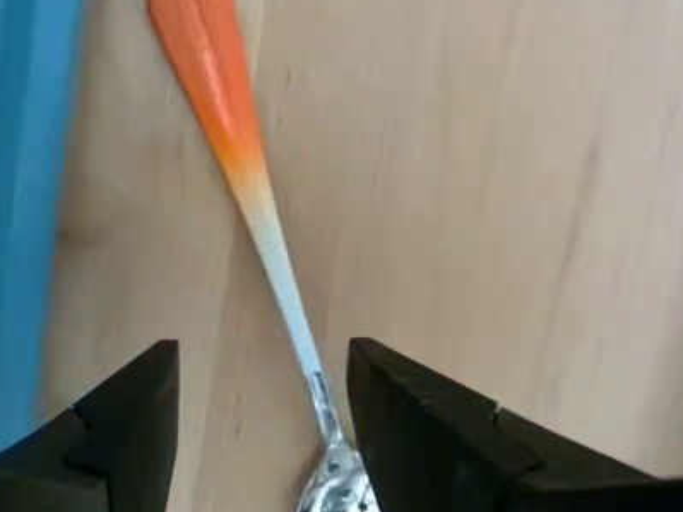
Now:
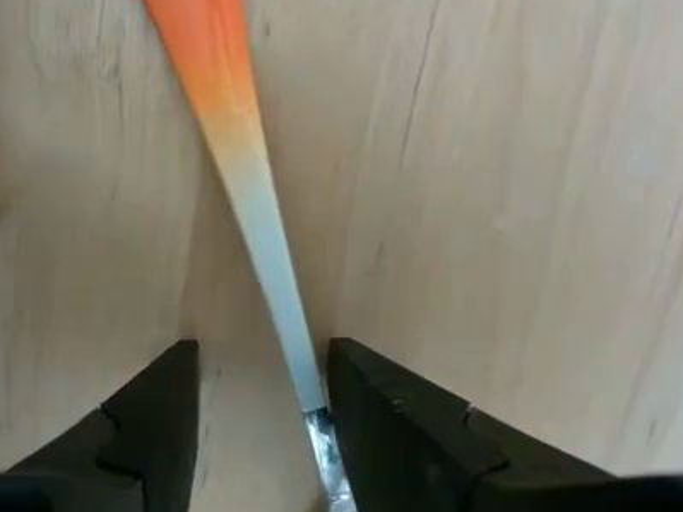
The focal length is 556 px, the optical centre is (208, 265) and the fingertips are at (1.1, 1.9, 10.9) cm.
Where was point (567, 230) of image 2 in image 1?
[487, 253]
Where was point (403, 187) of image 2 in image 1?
[373, 223]
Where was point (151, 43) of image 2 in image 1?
[198, 133]
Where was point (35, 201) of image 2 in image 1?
[122, 235]
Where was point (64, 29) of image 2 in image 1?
[144, 122]
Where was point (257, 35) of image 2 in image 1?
[273, 123]
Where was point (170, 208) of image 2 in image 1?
[215, 239]
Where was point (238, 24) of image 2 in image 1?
[252, 120]
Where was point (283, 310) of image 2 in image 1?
[293, 306]
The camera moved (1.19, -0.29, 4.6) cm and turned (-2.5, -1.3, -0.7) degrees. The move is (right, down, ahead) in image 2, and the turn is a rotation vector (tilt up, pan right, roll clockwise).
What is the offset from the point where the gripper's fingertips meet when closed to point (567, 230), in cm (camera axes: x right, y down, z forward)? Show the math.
Same point in image 1: (487, 253)
Lens distortion: small
With the camera's turn undone = (487, 253) rotated by (2.5, 1.3, 0.7) degrees = (504, 232)
Parallax in x = 504 - 567 = -63 px
Pixels from centre = 504 - 208 = 296 px
Depth = (focal length × move right - pixels from centre × move ahead) / parallax = (556 × 1.19 - 296 × 4.6) / (-63) = (661.64 - 1361.6) / (-63) = -699.96 / (-63) = 11.1 cm
Right of the camera = (x - centre x) × depth / focal length = (567 - 208) × 11.1 / 556 = 7.2 cm
Down from the camera = (y - centre y) × depth / focal length = (230 - 265) × 11.1 / 556 = -0.7 cm
From the fingertips = (right, down, depth) - fingertips = (7.2, -0.7, 11.1) - (1.1, 1.9, 10.9) = (6.1, -2.6, 0.2) cm
Between the fingers? no
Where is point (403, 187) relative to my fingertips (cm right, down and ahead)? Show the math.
Same point in image 1: (373, 223)
Lens distortion: small
With the camera's turn undone = (373, 223) rotated by (2.5, 1.3, 0.7) degrees = (388, 200)
Parallax in x = 388 - 403 = -15 px
Pixels from centre = 388 - 208 = 180 px
Depth = (focal length × move right - pixels from centre × move ahead) / parallax = (556 × 1.19 - 180 × 4.6) / (-15) = (661.64 - 828) / (-15) = -166.36 / (-15) = 11.1 cm
Right of the camera = (x - centre x) × depth / focal length = (403 - 208) × 11.1 / 556 = 3.9 cm
Down from the camera = (y - centre y) × depth / focal length = (187 - 265) × 11.1 / 556 = -1.6 cm
From the fingertips = (right, down, depth) - fingertips = (3.9, -1.6, 11.1) - (1.1, 1.9, 10.9) = (2.8, -3.5, 0.2) cm
Between the fingers? no
